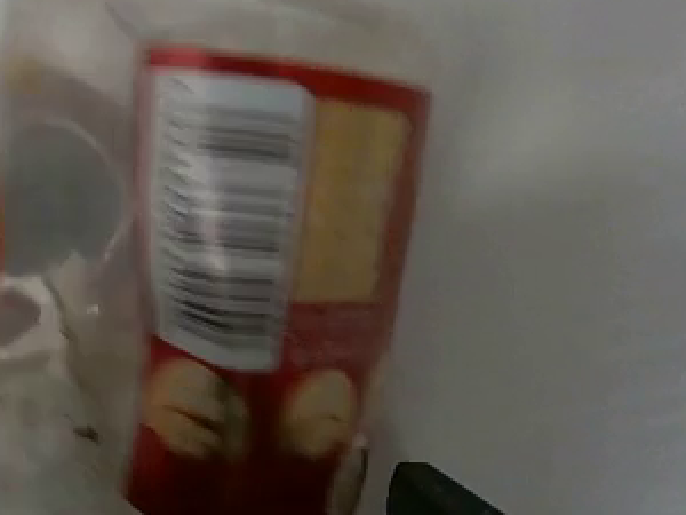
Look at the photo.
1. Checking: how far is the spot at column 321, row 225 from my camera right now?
It's roughly 0.108 metres from the lens.
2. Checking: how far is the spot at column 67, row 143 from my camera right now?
It's roughly 0.107 metres from the lens.
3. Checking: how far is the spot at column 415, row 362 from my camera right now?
It's roughly 0.152 metres from the lens.
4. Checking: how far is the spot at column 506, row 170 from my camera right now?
It's roughly 0.150 metres from the lens.
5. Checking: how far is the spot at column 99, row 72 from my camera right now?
It's roughly 0.106 metres from the lens.
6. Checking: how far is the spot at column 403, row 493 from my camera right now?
It's roughly 0.138 metres from the lens.
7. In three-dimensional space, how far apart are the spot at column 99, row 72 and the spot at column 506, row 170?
Looks like 0.070 metres.
